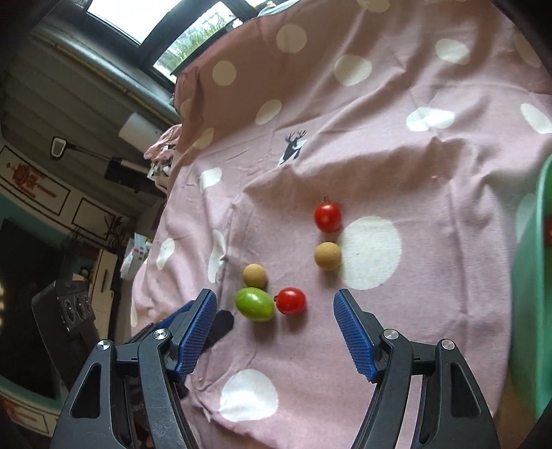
Query: If the hand sits mid-frame, which side of it, right or left, has less room to spare because of the pink spotted cloth seen at <411, 113>?
Result: right
Query: Would a person facing the camera need to reach to their right to get the pink spotted cloth seen at <411, 113>?
Result: no
